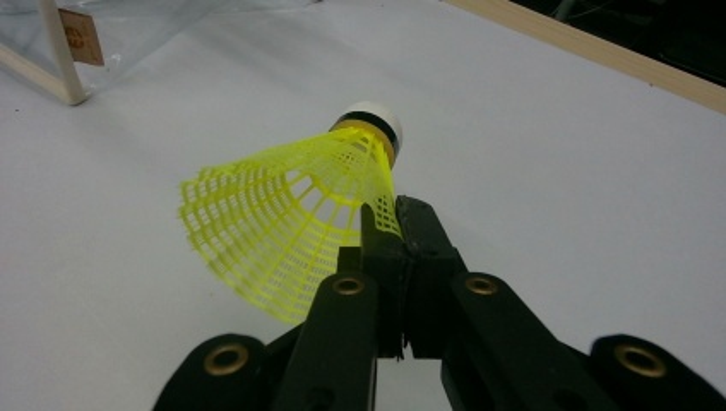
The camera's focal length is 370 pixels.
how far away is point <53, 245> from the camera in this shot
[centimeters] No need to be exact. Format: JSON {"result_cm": 19}
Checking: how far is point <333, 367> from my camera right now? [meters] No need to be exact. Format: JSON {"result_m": 0.05}
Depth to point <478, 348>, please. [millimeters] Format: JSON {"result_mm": 60}
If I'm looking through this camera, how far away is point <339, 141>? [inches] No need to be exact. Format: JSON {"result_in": 5}
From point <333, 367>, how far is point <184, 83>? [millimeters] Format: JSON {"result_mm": 276}
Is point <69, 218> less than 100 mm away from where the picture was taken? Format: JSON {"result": false}
